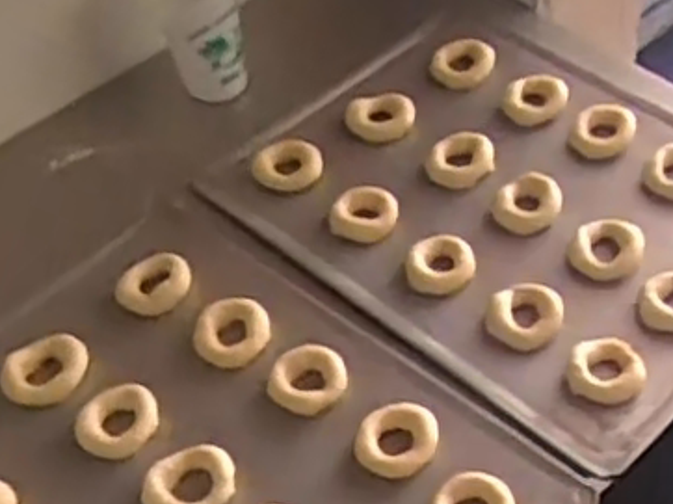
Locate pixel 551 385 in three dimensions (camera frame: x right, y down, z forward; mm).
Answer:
(152, 95, 767)

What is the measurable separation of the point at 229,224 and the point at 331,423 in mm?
212

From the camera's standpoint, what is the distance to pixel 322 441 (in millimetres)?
766

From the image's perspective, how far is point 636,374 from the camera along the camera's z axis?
0.746 meters

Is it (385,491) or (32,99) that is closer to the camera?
(385,491)

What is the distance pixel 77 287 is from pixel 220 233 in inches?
4.60

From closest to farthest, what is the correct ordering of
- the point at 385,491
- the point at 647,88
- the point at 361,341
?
the point at 385,491 → the point at 361,341 → the point at 647,88

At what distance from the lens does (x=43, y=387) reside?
2.640 feet

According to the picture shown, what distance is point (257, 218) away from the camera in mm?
915

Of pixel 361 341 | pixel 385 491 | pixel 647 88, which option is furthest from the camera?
pixel 647 88

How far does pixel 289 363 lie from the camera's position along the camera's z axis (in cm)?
79.6

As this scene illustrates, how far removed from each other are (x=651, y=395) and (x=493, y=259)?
0.555 ft

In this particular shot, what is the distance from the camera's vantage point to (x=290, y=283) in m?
0.858

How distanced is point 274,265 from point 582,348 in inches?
9.98

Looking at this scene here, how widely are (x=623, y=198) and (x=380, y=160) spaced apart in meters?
0.206

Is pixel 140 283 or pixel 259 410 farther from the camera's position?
pixel 140 283

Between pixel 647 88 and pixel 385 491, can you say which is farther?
pixel 647 88

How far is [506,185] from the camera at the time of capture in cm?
89.6

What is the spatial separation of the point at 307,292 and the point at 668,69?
2162 millimetres

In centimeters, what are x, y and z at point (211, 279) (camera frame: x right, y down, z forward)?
(-9.4, 2.3, 86.2)

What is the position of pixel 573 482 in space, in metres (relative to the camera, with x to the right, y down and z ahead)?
(0.156, 0.152, 0.705)

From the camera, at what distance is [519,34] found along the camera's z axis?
1017mm

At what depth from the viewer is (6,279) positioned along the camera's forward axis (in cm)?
100.1
